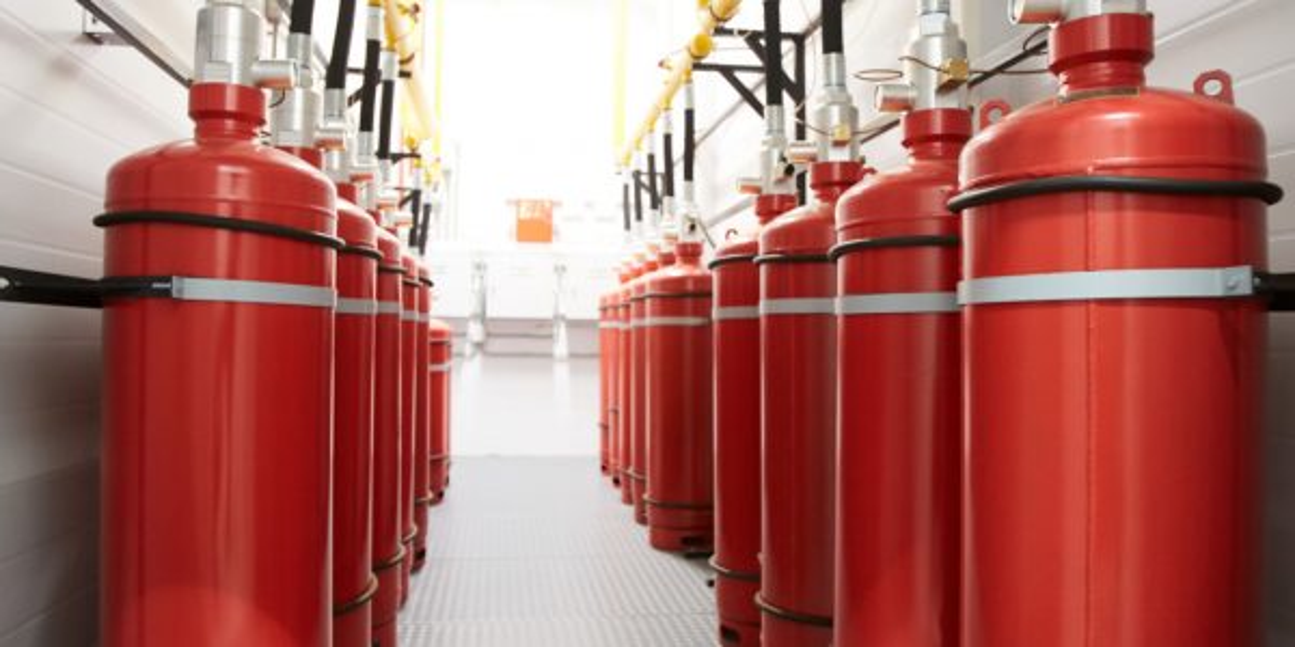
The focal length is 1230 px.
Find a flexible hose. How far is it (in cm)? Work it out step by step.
Position in the image: (370, 85)
Edge pixels: (365, 130), (374, 39)
Size in the image = sqrt((374 - 365)**2 + (130 - 39)**2) = 91 px
Real size ~ 33.7 cm
Distance from the camera = focal length * real size / size in the image = 1230 * 33.7 / 91 = 455.5 cm
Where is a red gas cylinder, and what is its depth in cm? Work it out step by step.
Position in the image: (409, 415)
Edge pixels: (404, 600), (409, 255)
Size in the image = sqrt((409 - 404)**2 + (600 - 255)**2) = 345 px
Real size ~ 134.6 cm
Distance from the camera = focal length * real size / size in the image = 1230 * 134.6 / 345 = 479.9 cm
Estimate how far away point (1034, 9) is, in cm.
264.4
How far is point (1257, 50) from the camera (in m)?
3.031
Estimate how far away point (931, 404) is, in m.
3.077
